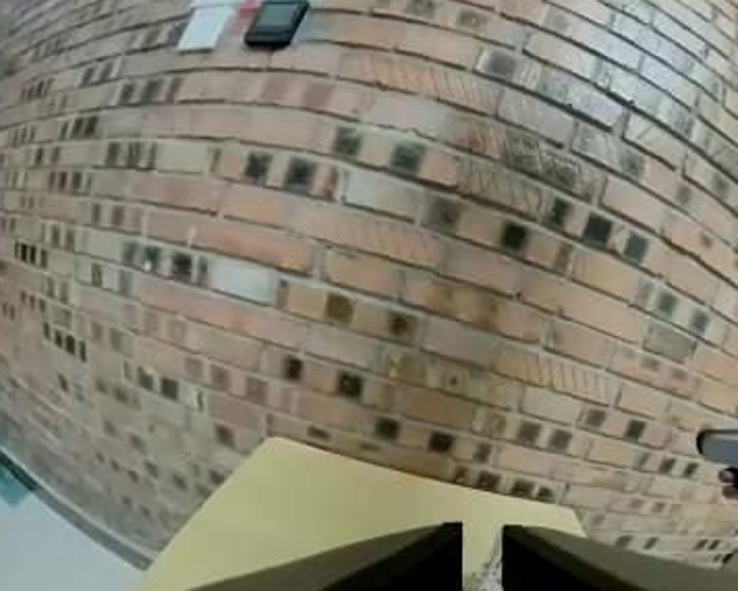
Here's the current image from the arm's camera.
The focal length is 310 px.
I'd like to know which is nearer the camera: the spot at pixel (680, 428) or the spot at pixel (734, 480).
(A) the spot at pixel (734, 480) (B) the spot at pixel (680, 428)
Answer: (A) the spot at pixel (734, 480)
Depth estimate for the spot at pixel (382, 104), please.
(A) 46.5 cm (B) 28.5 cm
Answer: (A) 46.5 cm
Find the depth of the spot at pixel (726, 550).
(A) 31.0 cm (B) 52.5 cm
Answer: (A) 31.0 cm
What's the camera depth reading for the holder located at (488, 589)?
(A) 22.2 cm (B) 11.1 cm
Answer: (A) 22.2 cm
what depth is the spot at pixel (399, 175) at
(A) 46.8 cm (B) 30.4 cm
Answer: (A) 46.8 cm
depth from camera for the spot at pixel (336, 399)
(A) 52.7 cm (B) 30.2 cm (C) 17.3 cm (D) 92.1 cm
Answer: (A) 52.7 cm
